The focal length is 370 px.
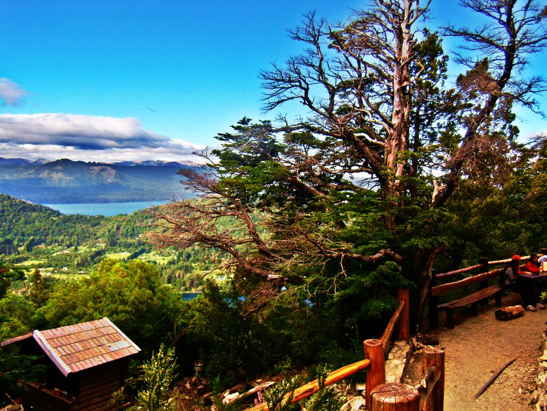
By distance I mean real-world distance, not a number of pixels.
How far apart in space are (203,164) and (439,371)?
445 inches

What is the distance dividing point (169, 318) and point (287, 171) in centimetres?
722

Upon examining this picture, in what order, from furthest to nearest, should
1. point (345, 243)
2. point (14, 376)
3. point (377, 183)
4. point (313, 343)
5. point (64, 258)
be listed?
point (64, 258) → point (377, 183) → point (313, 343) → point (345, 243) → point (14, 376)

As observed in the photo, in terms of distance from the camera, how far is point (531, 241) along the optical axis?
1380 centimetres

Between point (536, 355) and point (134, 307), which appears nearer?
point (536, 355)

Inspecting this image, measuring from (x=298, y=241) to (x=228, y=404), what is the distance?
5.25 metres

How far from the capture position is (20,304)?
1443cm

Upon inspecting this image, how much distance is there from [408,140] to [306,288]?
704 cm

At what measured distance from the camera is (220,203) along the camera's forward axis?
13414 mm

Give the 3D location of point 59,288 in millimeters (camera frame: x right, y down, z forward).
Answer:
(-8610, 3334, 14828)

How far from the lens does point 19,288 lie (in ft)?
159

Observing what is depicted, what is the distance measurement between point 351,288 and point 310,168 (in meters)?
5.35

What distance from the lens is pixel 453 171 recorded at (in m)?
9.75

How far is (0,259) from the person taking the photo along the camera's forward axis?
212 inches

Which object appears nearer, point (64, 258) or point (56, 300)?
point (56, 300)

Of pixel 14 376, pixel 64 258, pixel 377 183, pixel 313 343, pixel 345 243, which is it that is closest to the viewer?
pixel 14 376

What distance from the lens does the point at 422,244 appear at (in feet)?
27.1

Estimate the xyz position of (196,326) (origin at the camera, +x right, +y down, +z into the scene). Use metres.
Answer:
(-2.67, 4.18, 12.77)

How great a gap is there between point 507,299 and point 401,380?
18.7 ft

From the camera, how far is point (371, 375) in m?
4.21

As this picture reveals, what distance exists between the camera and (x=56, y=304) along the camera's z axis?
1352 cm

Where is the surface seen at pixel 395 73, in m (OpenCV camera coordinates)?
(3.91, -4.22, 11.84)
